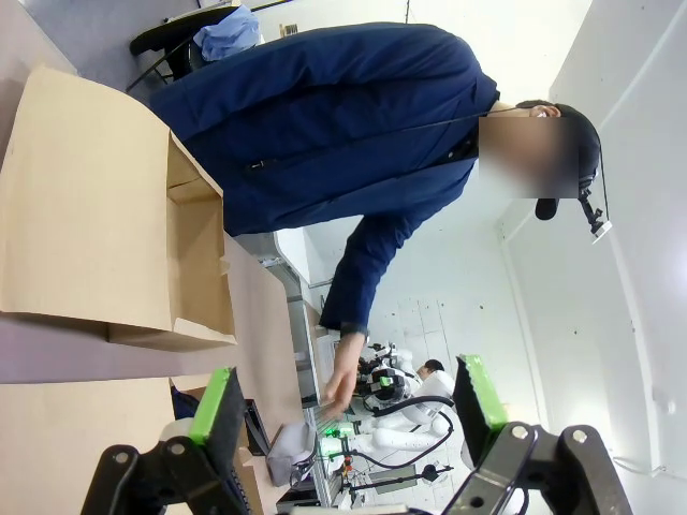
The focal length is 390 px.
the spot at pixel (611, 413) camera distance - 2048 mm
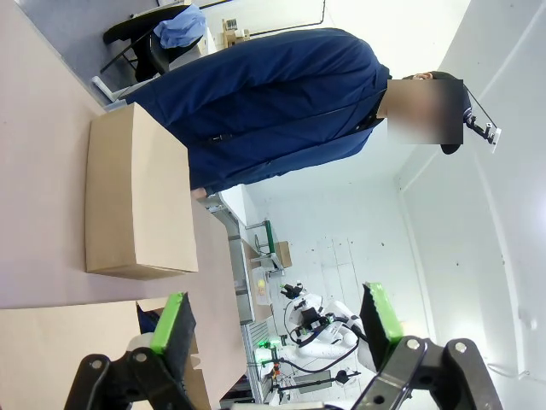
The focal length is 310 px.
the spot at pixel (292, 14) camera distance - 2072 mm
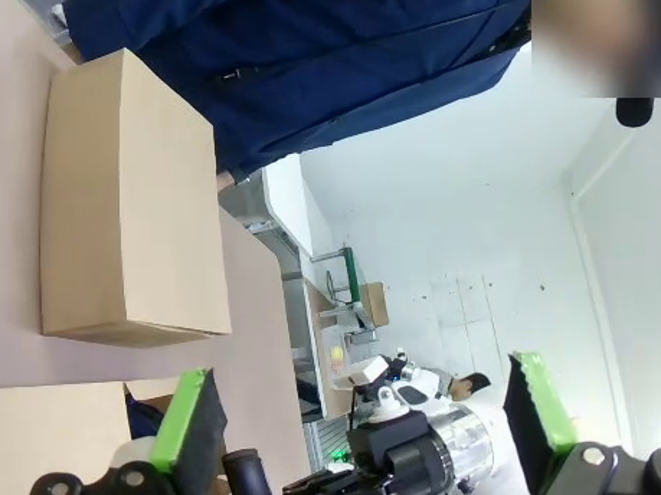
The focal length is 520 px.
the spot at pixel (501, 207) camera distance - 3710 mm
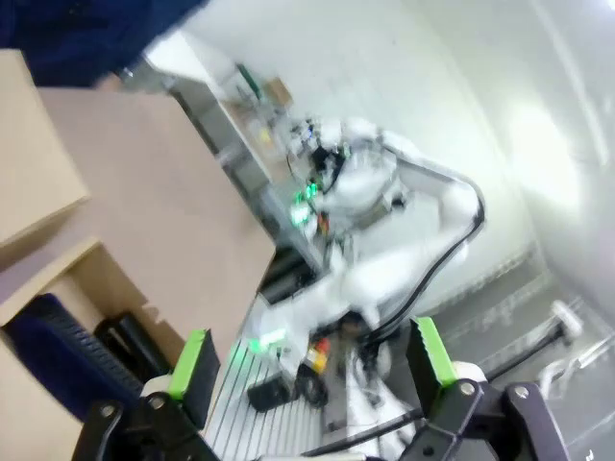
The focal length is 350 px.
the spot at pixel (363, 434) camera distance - 589 mm
